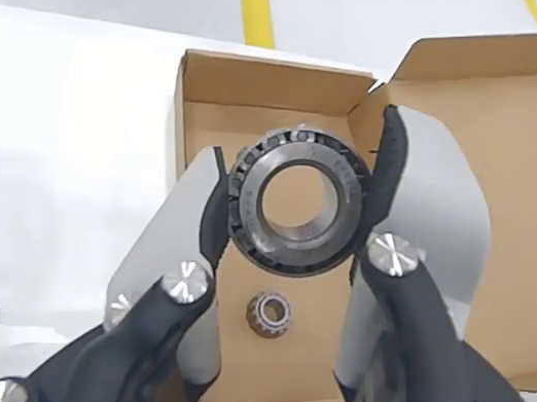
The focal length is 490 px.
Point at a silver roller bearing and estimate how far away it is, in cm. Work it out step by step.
Position in the image: (314, 247)
Edge pixels: (283, 273), (307, 127)
Size in pixels = √((307 − 283)² + (273 − 127)²) = 148 px
Physical size ≈ 3.7 cm
Depth = focal length × physical size / size in pixels = 490 × 3.7 / 148 = 12.2 cm
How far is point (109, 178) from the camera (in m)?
0.444
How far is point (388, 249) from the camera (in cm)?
8.8
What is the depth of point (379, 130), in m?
0.522
